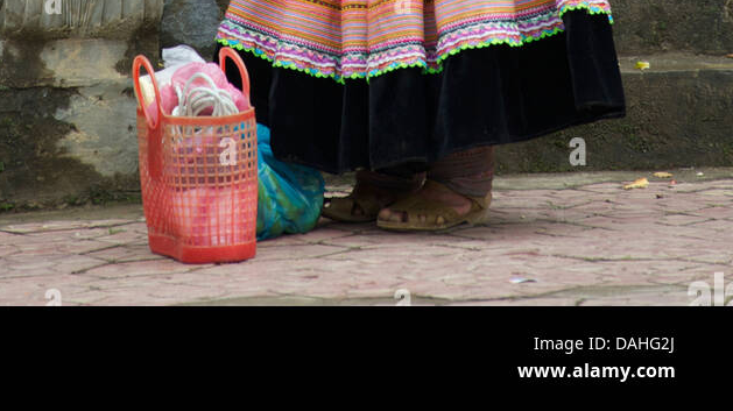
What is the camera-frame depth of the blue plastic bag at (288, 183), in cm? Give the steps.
Edges: (261, 125), (261, 241)
Real size across the view ≈ 20.4 cm
Size in pixels = 241 - 125 = 116 px
Focal length ≈ 4290 px
Depth = focal length · real size / size in pixels = 4290 · 20.4 / 116 = 754.4 cm
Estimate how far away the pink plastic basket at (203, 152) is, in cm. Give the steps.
Edges: (223, 47), (238, 262)
Real size across the view ≈ 35.4 cm
Size in pixels = √((238 - 223)² + (262 - 47)²) = 216 px
Depth = focal length · real size / size in pixels = 4290 · 35.4 / 216 = 703.1 cm
